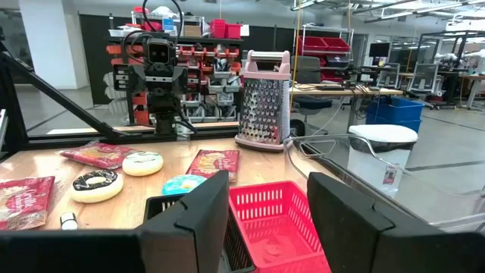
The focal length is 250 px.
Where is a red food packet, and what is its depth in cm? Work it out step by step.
Position in the image: (211, 161)
Edge pixels: (192, 160), (237, 166)
Size in the image = √((237 - 192)² + (166 - 160)²) = 45 px
Physical size ≈ 11.1 cm
Depth = focal length × physical size / size in the image = 250 × 11.1 / 45 = 61.7 cm
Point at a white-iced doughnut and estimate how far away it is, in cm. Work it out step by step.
Position in the image: (144, 162)
Edge pixels: (122, 163), (162, 163)
Size in the image = 162 - 122 = 40 px
Physical size ≈ 8.1 cm
Depth = focal length × physical size / size in the image = 250 × 8.1 / 40 = 50.6 cm
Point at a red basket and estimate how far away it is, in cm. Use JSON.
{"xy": [337, 45], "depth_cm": 460.2}
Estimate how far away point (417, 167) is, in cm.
259.5
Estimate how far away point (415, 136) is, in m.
1.675
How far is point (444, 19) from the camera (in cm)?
481.8
